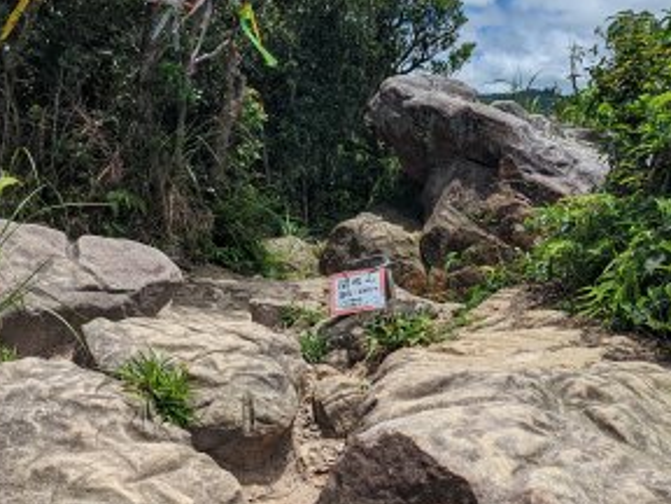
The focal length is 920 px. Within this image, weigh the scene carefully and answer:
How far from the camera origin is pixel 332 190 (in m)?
10.4

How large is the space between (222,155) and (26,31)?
1949mm

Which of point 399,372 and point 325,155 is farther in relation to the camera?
point 325,155

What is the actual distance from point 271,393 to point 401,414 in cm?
74

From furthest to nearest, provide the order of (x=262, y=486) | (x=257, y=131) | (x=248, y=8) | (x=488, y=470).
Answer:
(x=257, y=131) > (x=248, y=8) > (x=262, y=486) > (x=488, y=470)

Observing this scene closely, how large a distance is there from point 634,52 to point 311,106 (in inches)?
210

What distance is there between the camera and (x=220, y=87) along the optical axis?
7.92m

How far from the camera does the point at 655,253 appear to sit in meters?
4.01

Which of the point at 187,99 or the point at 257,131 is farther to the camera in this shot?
the point at 257,131

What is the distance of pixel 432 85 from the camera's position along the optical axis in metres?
9.23

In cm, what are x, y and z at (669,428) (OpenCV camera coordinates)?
(107, 56, 291)

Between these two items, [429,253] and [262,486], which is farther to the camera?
[429,253]

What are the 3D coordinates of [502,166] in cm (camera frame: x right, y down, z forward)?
(143, -73, 779)

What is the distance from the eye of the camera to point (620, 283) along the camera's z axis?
4062 millimetres

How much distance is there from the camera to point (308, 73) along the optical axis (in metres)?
10.3

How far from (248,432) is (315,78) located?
7.41 m

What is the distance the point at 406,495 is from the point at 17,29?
5297mm

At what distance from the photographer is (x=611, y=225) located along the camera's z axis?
4.57 m

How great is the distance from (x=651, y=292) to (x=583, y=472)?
5.31 feet

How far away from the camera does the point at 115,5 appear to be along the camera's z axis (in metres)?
7.12

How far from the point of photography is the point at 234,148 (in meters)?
8.08

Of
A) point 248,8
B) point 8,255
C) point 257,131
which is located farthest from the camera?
point 257,131

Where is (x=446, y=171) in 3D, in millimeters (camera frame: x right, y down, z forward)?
(1018, -739, 8345)
